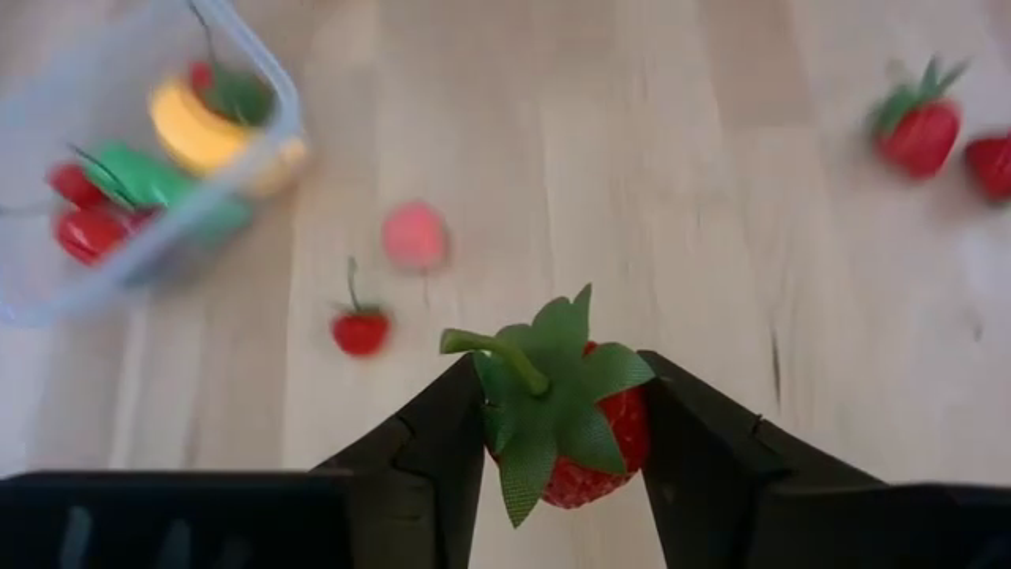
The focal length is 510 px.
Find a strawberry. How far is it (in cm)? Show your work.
Location: (918, 120)
Endpoints: (893, 92), (958, 134)
Span in the image = √((958 − 893)² + (134 − 92)²) = 77 px
Real span ≈ 3.3 cm
Distance = focal length × real span / span in the image = 510 × 3.3 / 77 = 21.9 cm
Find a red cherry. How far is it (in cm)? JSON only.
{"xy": [71, 184], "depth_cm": 27.6}
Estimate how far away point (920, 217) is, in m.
0.244
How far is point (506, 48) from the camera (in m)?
0.295
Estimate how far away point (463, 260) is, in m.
0.264
